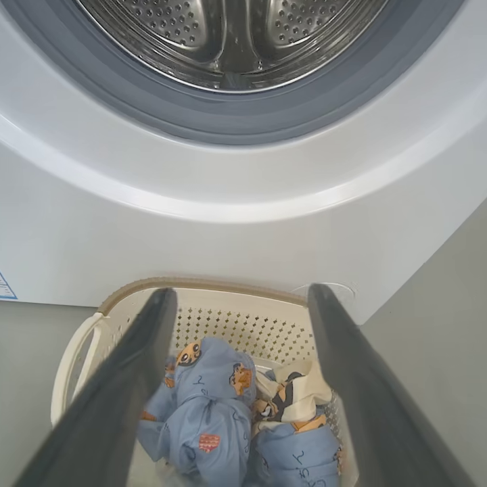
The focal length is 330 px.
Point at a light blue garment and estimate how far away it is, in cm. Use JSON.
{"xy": [295, 458], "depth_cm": 29.4}
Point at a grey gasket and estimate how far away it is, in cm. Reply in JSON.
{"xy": [265, 117], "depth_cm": 26.1}
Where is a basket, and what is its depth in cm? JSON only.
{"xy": [256, 316], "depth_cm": 40.9}
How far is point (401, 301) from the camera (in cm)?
57.1
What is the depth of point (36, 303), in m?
0.437
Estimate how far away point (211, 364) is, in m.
0.329
